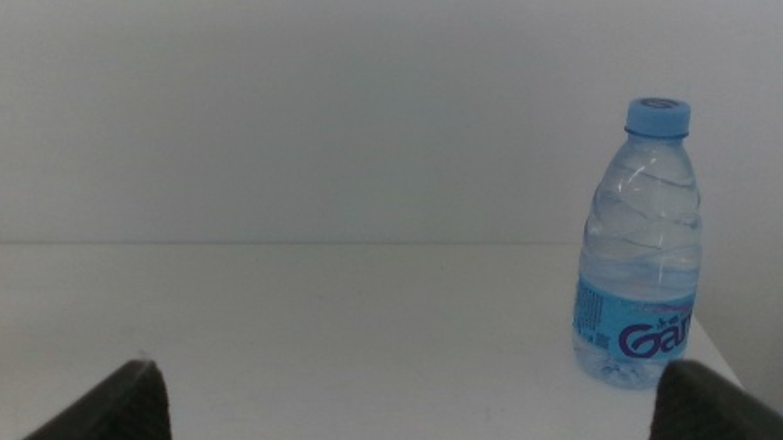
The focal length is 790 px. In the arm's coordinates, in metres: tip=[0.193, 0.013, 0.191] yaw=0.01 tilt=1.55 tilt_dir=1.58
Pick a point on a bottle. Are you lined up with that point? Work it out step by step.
Bottle: at (639, 255)
Spot straight below the gripper: below the picture
Error right in the picture ≈ 0.144 m
Error up in the picture ≈ 0.300 m
Picture right, in the arm's axes = (cos(yaw), sin(yaw)) = (cos(0.01), sin(0.01)) = (1.000, 0.010)
Picture up, in the arm's axes = (-sin(yaw), cos(yaw)) = (-0.010, 1.000)
Move = error right × picture right + error up × picture up = 0.144 × (1.000, 0.010) + 0.300 × (-0.010, 1.000) = (0.141, 0.301) m
New position = tip + move = (0.193, 0.013) + (0.141, 0.301) = (0.334, 0.314) m
Length of the move = √(0.141² + 0.301²) = 0.332 m
Lined up (within 0.02 m)? 0.332 ≥ 0.02, so no
